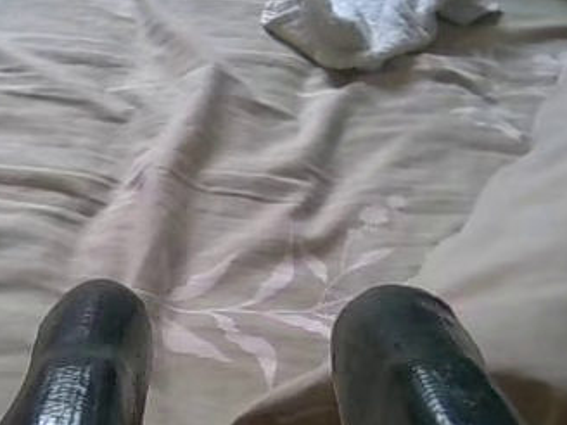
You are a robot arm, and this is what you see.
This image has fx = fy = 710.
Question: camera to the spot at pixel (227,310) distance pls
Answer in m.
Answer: Around 0.310 m.

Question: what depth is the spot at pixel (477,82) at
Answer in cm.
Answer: 46.2 cm, roughly.

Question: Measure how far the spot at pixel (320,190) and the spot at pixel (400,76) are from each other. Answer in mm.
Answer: My estimate is 119 mm.

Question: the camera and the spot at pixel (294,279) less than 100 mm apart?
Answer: No

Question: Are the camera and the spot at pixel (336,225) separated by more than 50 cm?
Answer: No

